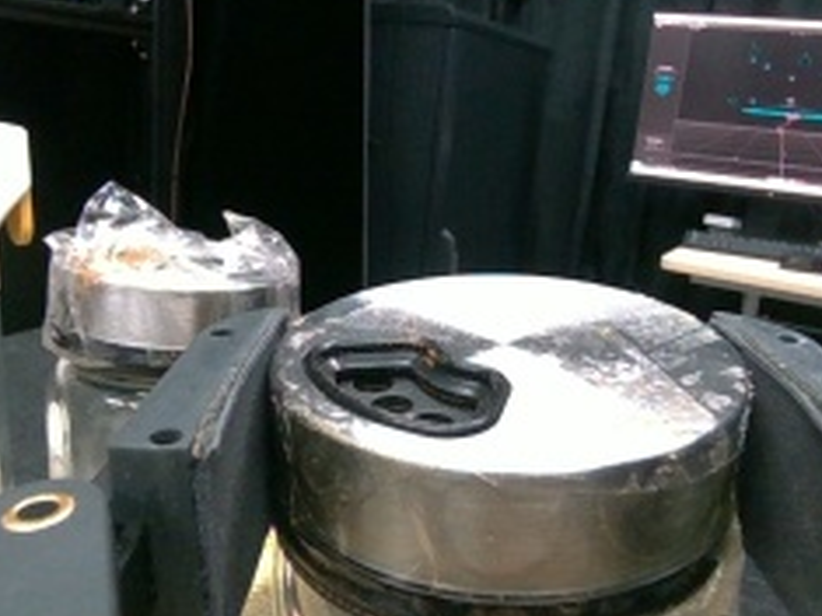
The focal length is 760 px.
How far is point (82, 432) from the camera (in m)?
0.167
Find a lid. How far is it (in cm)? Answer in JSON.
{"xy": [515, 407], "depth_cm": 6.8}
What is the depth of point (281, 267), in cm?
16.8
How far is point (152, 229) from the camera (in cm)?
16.6
